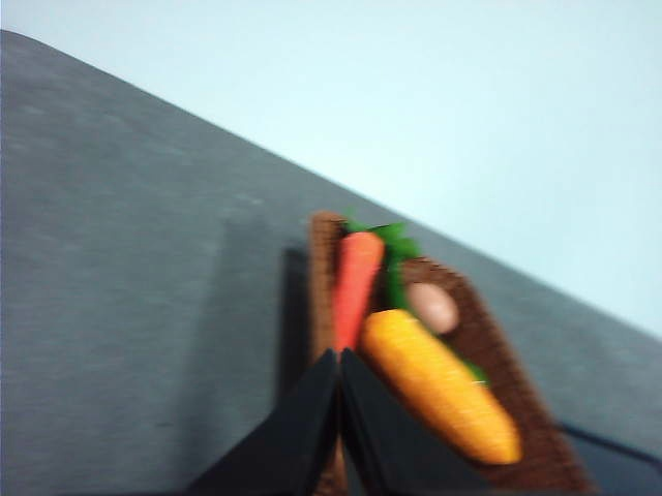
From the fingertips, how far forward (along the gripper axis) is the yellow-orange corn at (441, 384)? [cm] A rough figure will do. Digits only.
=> 17
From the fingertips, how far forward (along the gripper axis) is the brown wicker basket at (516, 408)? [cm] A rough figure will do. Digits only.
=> 20
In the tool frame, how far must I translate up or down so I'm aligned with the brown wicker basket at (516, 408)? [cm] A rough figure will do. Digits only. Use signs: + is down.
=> 18
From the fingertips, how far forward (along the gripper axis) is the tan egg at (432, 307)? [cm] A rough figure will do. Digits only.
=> 30
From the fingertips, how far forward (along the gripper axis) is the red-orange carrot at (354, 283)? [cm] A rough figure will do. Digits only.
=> 25
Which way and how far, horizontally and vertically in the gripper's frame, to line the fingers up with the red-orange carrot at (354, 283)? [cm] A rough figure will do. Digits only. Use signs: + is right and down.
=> [1, 9]
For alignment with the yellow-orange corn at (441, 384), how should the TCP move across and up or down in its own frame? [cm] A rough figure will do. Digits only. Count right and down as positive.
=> [7, 14]
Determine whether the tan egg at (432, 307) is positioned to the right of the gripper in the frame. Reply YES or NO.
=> YES
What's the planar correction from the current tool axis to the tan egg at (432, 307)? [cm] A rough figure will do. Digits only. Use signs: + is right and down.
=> [9, 14]
